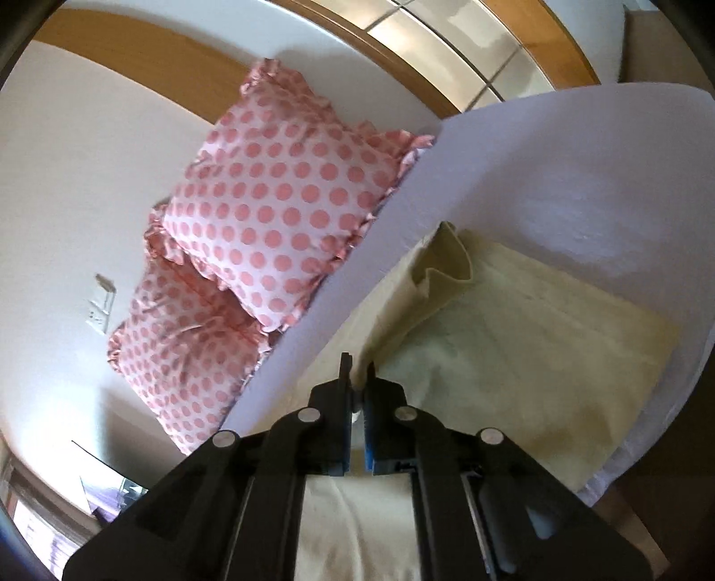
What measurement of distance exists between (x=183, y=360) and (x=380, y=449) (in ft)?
2.07

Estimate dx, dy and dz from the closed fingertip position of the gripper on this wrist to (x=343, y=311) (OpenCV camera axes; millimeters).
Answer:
(-17, -12, 194)

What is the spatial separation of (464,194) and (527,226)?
101 mm

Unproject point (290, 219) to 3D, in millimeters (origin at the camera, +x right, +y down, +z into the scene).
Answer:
(-102, -108, 402)

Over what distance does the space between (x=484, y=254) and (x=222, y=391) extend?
0.55 meters

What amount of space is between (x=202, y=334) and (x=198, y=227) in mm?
255

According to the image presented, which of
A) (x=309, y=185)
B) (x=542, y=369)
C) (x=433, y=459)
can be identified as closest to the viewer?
(x=433, y=459)

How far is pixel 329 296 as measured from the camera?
38.9 cm

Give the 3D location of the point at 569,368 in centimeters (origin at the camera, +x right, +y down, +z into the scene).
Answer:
(9.3, 3.4, 9.1)

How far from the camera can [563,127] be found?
15.9 centimetres

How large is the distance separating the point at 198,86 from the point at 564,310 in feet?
2.48

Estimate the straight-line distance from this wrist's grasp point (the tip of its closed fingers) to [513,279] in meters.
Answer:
0.10

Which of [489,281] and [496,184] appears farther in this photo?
[496,184]

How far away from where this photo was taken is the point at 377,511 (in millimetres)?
120

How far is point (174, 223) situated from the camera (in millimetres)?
461

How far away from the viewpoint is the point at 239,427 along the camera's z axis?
1.357ft

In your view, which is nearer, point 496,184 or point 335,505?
point 335,505

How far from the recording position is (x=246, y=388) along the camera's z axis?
502 millimetres

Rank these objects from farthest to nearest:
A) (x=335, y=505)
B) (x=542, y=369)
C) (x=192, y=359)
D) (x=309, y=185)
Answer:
(x=192, y=359) → (x=309, y=185) → (x=335, y=505) → (x=542, y=369)

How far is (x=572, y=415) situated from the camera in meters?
0.08

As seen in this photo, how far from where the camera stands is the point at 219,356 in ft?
1.72

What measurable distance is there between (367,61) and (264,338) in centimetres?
68.9

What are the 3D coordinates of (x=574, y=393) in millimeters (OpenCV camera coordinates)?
(91, 43, 83)

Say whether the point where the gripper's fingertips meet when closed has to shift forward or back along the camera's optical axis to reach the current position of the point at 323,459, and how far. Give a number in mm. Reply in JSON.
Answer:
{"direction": "back", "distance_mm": 63}

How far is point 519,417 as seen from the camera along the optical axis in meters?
0.10

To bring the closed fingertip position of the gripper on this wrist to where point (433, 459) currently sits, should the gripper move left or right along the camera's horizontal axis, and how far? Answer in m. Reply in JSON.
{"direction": "right", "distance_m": 0.018}
